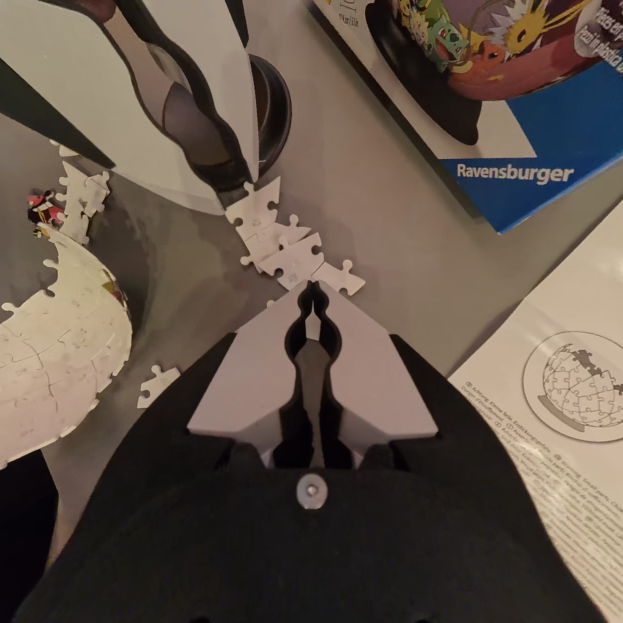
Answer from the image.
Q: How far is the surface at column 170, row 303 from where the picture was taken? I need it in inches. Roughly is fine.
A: 7 inches.
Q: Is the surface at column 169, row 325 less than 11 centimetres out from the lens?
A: No.
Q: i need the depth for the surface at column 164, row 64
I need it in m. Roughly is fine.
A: 0.13 metres.
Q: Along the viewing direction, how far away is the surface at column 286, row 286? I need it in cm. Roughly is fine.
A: 16 centimetres.
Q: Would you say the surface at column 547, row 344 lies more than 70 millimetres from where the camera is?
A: Yes.
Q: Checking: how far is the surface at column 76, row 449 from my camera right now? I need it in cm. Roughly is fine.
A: 19 centimetres.
